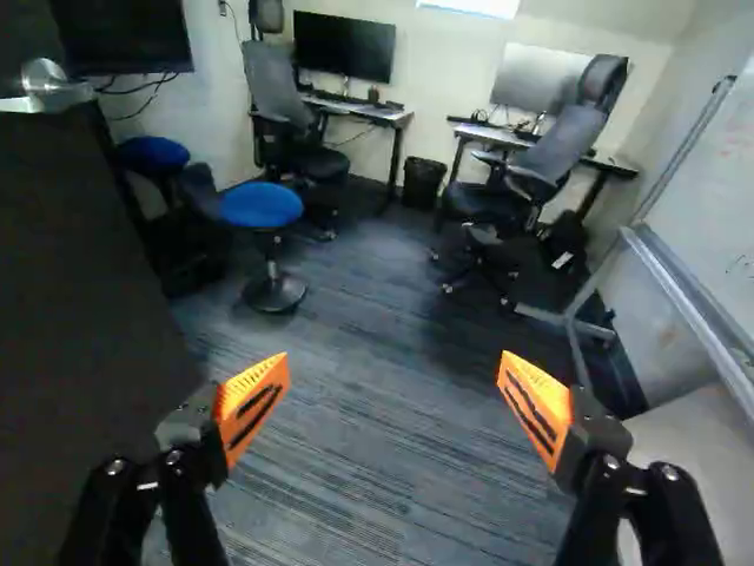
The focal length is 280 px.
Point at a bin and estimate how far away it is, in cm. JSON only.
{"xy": [422, 183], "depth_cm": 246.3}
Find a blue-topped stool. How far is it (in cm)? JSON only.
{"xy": [262, 204], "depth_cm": 115.0}
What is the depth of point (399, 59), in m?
2.19
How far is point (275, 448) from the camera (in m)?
0.96
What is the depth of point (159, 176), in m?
1.39
